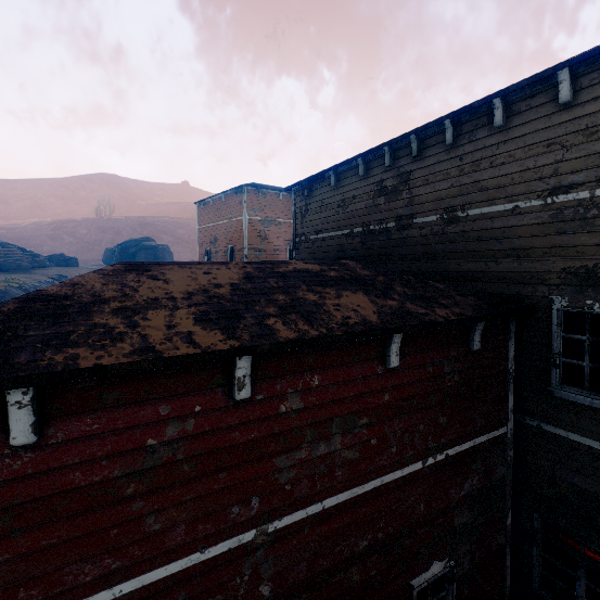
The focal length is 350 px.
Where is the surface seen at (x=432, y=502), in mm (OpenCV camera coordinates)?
(2001, 3050, 5375)

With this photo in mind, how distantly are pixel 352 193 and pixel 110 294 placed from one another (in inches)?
327

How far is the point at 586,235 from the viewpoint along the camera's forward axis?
5.47 meters

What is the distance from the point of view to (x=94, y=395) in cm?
307

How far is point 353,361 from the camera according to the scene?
14.5 ft

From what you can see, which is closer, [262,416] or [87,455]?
[87,455]

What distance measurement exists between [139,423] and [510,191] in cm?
708

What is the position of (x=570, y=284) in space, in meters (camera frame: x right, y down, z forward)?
(4.51, -0.26, 5.72)

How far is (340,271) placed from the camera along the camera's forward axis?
605 cm

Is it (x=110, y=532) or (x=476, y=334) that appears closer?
(x=110, y=532)

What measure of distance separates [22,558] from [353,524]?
3.48 meters

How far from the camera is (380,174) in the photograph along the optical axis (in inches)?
373

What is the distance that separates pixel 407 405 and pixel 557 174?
15.3ft

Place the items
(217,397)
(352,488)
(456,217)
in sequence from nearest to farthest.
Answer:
(217,397) → (352,488) → (456,217)

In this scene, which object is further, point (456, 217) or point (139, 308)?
point (456, 217)

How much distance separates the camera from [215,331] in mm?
3584

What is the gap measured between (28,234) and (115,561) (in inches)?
3715

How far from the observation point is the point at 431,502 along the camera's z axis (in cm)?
536

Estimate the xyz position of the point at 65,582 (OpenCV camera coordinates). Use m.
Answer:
(-1.98, 2.38, 3.09)

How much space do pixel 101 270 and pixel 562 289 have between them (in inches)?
281

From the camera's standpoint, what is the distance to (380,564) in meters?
4.90

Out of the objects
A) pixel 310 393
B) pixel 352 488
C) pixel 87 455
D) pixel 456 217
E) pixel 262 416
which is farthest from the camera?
pixel 456 217

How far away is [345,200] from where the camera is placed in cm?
1091
